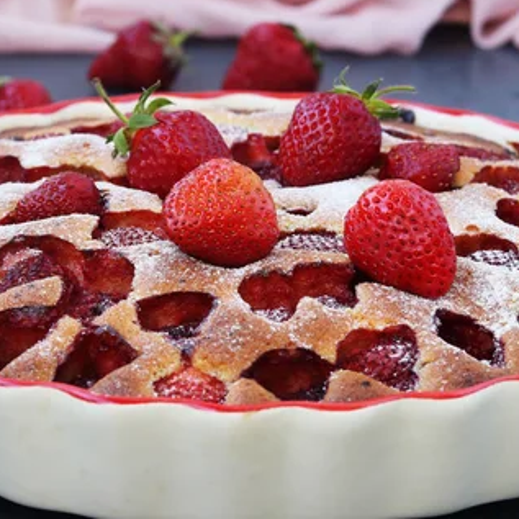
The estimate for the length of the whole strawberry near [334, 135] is 50 mm.
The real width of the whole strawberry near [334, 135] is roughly 30 mm.
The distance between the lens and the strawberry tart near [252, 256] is 579 mm.
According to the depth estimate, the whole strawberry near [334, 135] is 628 mm from the camera.
